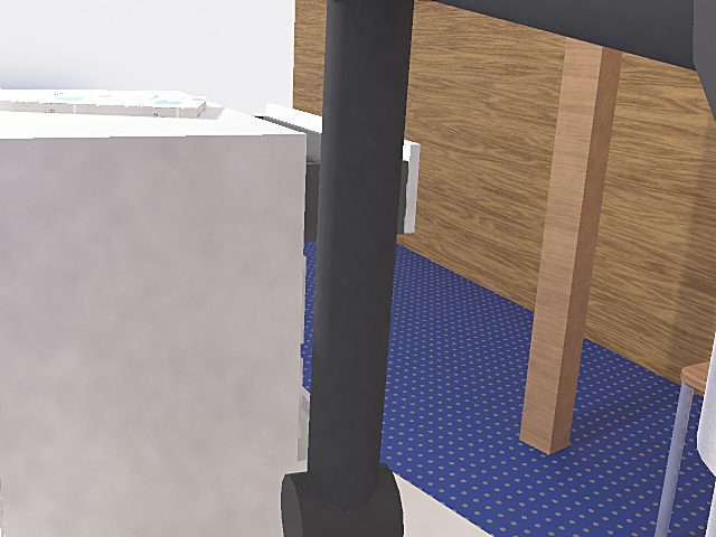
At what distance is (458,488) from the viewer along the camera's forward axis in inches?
84.93

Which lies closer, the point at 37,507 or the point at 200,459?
the point at 37,507

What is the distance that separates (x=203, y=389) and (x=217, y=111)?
12.83 inches

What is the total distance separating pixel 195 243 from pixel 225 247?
2.9 cm

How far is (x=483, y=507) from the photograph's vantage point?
6.811ft

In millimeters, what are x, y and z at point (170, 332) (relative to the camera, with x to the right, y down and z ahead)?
(-175, 60, 748)

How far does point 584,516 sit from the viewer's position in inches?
81.07

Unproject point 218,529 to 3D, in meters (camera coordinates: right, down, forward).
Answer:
(-0.145, 0.271, 0.833)

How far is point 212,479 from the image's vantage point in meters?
0.81

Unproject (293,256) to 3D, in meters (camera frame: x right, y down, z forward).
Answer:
(-0.063, -0.012, 0.785)

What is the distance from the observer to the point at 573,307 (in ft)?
7.32

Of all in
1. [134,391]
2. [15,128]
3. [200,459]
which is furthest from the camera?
[200,459]

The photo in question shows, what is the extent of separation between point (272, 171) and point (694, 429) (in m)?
2.23

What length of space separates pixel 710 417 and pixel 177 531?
709 mm

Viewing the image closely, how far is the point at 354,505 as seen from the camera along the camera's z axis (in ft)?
1.95

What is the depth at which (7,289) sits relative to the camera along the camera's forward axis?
0.67 m

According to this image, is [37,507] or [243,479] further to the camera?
[243,479]

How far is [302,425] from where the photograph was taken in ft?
3.27

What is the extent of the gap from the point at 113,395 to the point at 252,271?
171 millimetres

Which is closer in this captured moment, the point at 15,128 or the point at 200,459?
the point at 15,128

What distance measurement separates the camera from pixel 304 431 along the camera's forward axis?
99.1 cm

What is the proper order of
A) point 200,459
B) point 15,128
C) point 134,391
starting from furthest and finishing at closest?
point 200,459 → point 134,391 → point 15,128

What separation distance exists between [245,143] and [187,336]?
189 millimetres
